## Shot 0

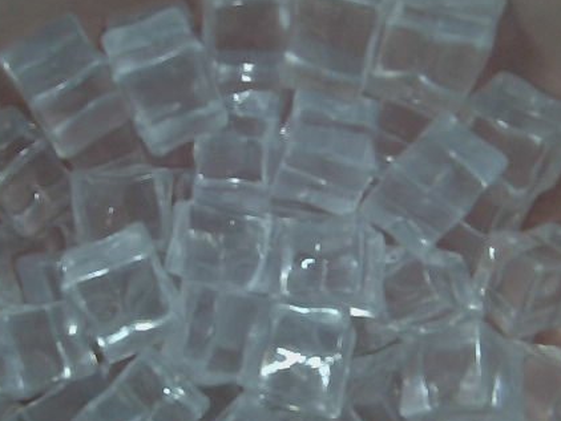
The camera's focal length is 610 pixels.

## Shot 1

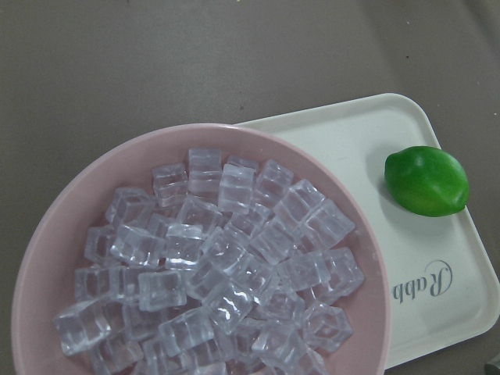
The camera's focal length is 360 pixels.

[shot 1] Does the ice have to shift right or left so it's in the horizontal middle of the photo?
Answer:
left
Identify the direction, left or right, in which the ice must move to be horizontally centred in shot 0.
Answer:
right
